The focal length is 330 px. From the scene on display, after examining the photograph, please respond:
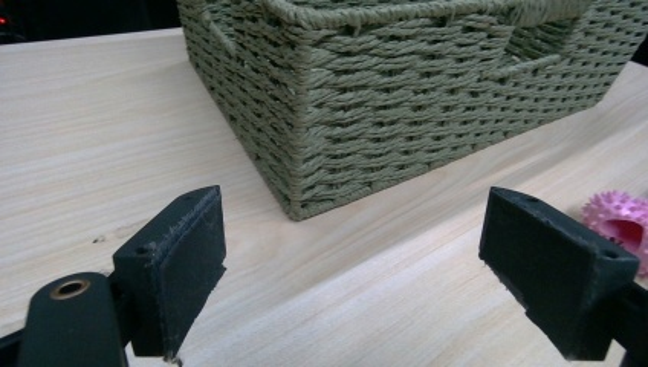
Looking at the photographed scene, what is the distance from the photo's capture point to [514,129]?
0.965ft

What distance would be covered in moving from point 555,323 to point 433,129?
17.0cm

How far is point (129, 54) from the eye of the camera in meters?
0.36

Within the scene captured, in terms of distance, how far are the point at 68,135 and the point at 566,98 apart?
436mm

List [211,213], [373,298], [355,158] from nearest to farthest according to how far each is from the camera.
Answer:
[211,213], [373,298], [355,158]

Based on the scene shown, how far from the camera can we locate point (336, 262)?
0.643 feet

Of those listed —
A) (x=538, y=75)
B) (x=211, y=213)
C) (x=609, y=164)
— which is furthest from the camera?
(x=609, y=164)

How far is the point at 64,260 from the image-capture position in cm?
18.3

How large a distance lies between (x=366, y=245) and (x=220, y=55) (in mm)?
176

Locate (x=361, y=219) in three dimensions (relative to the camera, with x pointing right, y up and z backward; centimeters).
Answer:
(2.5, -2.4, -22.1)

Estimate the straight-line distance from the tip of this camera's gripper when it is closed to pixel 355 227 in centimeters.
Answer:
10.5

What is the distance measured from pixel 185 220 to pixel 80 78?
331 millimetres

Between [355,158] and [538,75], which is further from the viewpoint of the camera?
[538,75]

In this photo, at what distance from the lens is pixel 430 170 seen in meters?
0.26

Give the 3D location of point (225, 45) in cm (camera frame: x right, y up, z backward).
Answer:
(-7.0, 9.8, -23.3)

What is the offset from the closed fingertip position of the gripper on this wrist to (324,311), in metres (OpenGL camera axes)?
(-0.009, -0.060, -0.061)

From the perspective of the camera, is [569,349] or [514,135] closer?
[569,349]

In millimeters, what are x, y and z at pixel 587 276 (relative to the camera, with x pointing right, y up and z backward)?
(52, -18, -65)

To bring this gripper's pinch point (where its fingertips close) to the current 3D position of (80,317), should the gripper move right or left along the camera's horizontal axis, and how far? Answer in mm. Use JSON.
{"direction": "left", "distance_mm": 50}

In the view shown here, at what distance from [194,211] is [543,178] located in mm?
279

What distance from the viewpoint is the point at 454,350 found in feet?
0.54

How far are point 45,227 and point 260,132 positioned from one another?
140 mm

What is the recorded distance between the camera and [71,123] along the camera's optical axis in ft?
0.88

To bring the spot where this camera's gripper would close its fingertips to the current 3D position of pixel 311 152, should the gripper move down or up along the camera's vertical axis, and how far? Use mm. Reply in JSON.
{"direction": "up", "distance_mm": 25}

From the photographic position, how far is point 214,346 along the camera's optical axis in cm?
15.8

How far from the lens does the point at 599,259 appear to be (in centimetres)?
6.3

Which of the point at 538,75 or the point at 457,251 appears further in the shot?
the point at 538,75
